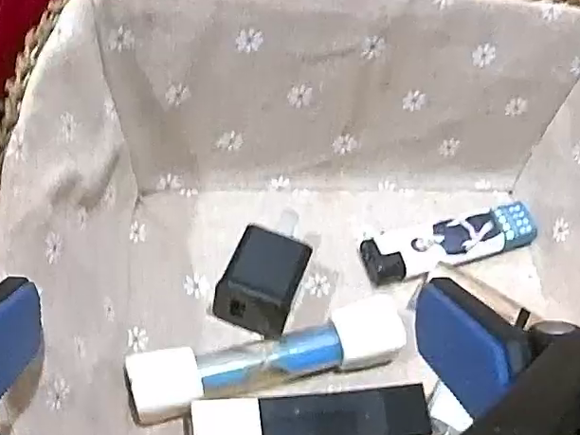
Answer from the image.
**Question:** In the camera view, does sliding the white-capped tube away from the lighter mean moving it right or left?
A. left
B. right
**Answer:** A.

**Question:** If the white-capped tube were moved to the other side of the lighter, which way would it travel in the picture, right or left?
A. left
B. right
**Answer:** B.

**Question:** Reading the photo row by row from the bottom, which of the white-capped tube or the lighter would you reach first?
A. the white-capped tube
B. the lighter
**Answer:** A.

